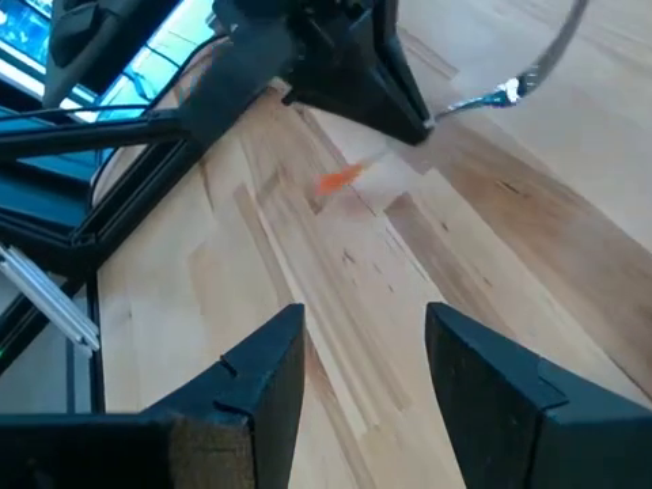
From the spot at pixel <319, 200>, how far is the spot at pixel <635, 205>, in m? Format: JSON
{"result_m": 0.201}

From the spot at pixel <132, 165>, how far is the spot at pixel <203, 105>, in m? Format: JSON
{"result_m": 0.366}

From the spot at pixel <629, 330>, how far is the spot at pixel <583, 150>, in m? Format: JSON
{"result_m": 0.097}

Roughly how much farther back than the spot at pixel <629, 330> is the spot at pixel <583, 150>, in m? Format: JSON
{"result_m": 0.041}

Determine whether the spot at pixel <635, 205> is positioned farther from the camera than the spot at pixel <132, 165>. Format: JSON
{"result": false}

